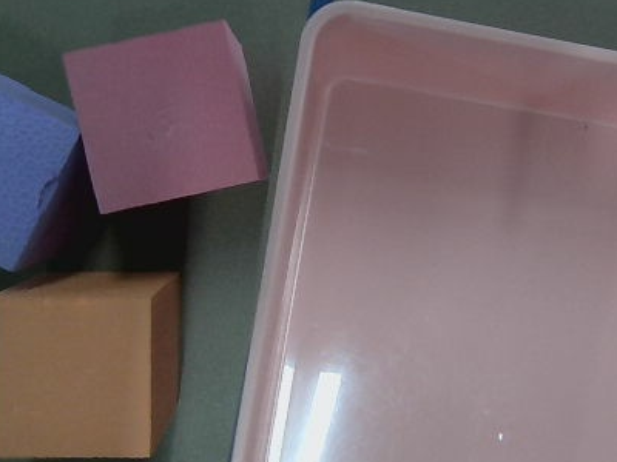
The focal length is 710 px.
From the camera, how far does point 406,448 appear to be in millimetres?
327

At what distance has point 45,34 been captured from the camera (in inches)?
12.23

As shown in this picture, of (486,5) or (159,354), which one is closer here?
(159,354)

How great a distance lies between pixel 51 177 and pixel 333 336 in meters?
0.14

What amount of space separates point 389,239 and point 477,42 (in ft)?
0.39

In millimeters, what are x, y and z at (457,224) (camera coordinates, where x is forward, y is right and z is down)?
(317, 67, -3)

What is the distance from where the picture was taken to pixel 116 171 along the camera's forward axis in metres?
0.26

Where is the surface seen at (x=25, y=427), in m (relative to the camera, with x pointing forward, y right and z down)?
(0.268, -0.103, 0.072)

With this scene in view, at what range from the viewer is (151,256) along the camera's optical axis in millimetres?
320

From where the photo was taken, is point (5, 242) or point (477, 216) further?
point (477, 216)

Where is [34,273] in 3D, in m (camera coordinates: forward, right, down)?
(0.319, -0.119, 0.018)

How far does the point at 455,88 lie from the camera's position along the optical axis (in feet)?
0.98

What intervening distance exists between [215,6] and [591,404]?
0.814ft

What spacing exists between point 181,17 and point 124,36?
0.084 feet

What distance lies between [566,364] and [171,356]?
17.8 cm

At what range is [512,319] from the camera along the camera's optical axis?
32.1 cm

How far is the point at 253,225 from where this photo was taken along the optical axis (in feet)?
1.04

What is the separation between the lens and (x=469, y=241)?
0.32 meters

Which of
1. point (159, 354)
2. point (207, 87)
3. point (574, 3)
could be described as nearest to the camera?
point (207, 87)

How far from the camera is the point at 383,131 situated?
314 mm

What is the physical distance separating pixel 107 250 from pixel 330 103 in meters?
0.12

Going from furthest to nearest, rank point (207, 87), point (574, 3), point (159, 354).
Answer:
point (574, 3) → point (159, 354) → point (207, 87)
